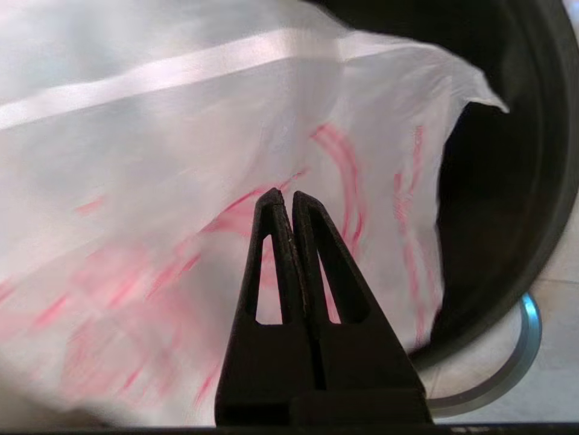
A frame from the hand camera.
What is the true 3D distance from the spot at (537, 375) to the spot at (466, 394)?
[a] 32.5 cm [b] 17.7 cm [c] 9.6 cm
[c]
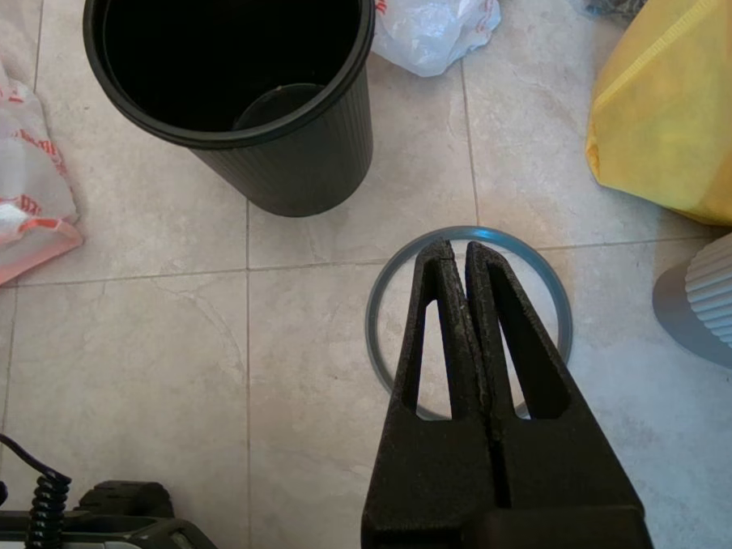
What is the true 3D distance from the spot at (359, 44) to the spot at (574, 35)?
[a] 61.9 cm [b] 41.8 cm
[b]
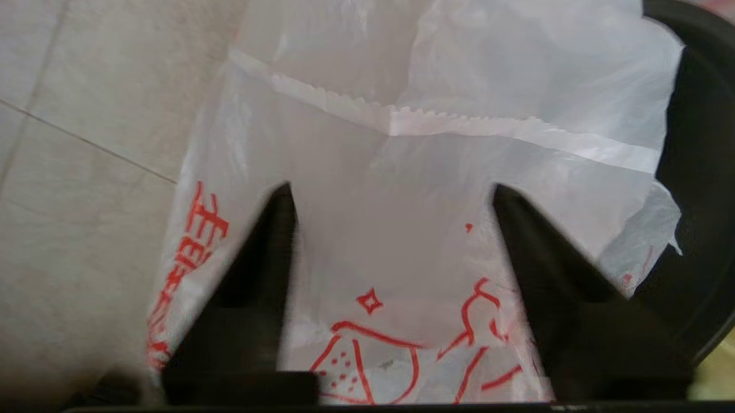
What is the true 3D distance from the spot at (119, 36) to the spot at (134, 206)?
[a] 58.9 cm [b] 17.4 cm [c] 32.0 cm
[b]
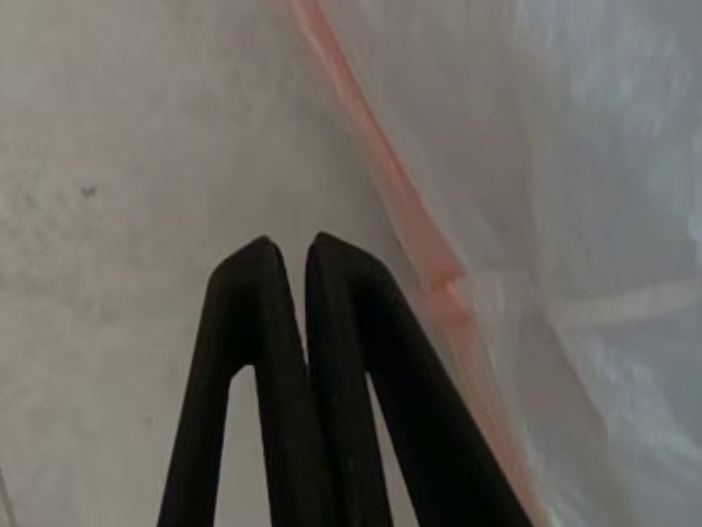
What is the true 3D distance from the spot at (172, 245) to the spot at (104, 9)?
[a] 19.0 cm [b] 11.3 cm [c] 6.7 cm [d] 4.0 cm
[b]
